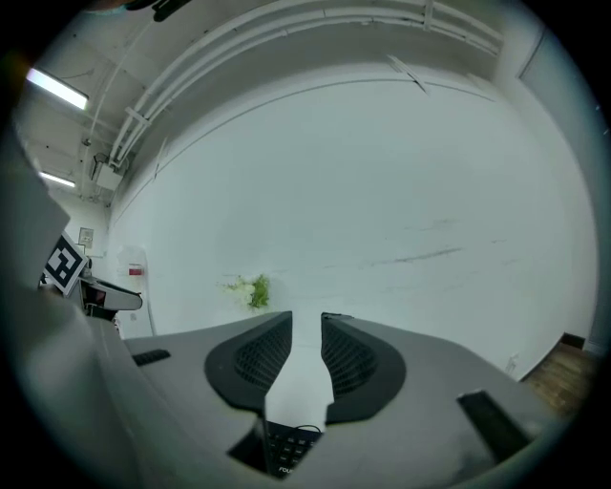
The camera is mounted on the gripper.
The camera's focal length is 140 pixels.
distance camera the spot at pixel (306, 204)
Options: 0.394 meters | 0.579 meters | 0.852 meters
0.579 meters
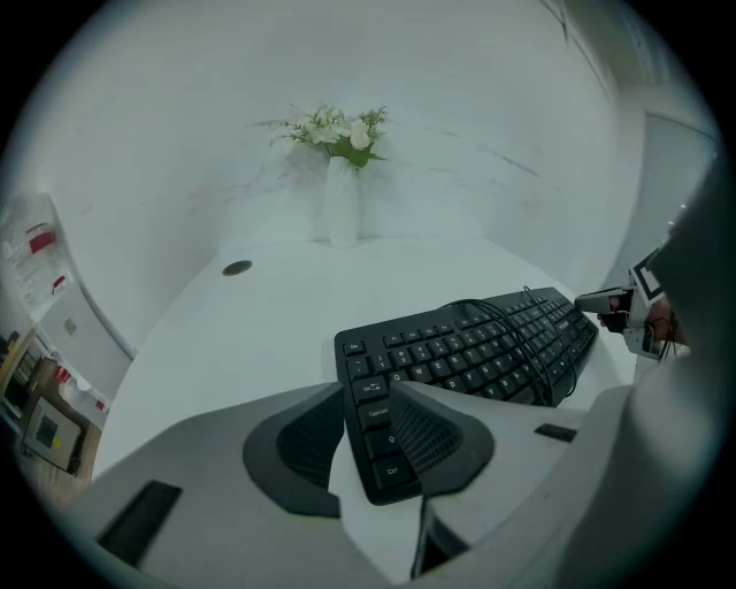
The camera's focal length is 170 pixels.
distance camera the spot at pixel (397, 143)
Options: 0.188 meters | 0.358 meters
0.358 meters
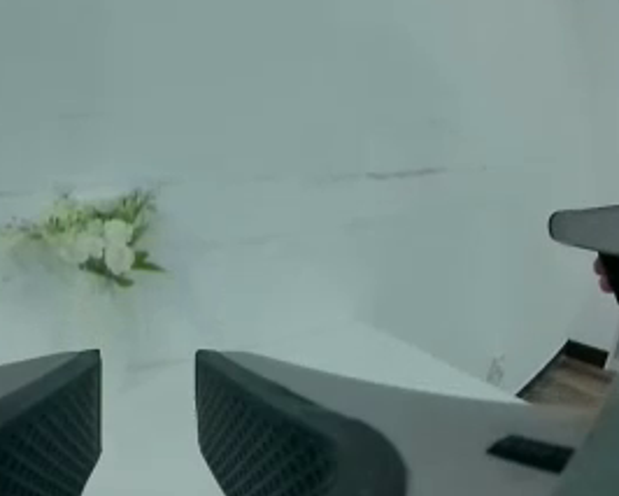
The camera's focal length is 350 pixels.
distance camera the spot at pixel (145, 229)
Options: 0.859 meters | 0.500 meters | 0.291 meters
0.500 meters
